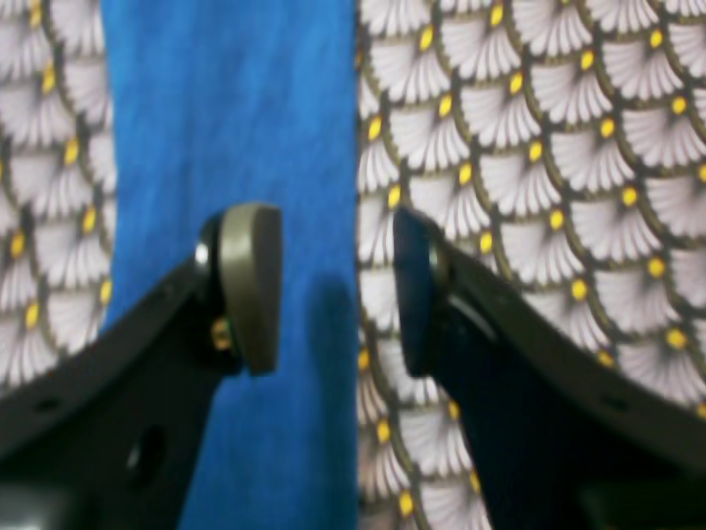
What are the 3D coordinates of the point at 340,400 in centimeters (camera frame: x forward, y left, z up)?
(15.1, 0.5, -5.1)

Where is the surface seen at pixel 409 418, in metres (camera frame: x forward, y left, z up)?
(0.152, -0.021, -0.058)

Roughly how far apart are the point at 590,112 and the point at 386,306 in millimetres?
111

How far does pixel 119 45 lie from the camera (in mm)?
154

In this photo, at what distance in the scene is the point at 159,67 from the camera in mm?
154

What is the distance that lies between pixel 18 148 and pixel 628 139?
239 mm

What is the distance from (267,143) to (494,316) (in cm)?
11.6

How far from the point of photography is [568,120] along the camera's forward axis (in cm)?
16.2

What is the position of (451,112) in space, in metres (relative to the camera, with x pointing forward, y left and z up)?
(0.160, -0.038, 0.060)

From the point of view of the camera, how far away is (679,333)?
157 mm

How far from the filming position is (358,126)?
0.158 m

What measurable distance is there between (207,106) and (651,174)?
17.6cm

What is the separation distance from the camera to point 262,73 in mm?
158

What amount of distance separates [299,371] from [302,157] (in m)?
0.082

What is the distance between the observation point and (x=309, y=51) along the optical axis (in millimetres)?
159

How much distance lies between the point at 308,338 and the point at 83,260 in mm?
92

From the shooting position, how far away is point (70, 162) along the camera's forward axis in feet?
0.497

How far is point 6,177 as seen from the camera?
0.490 feet
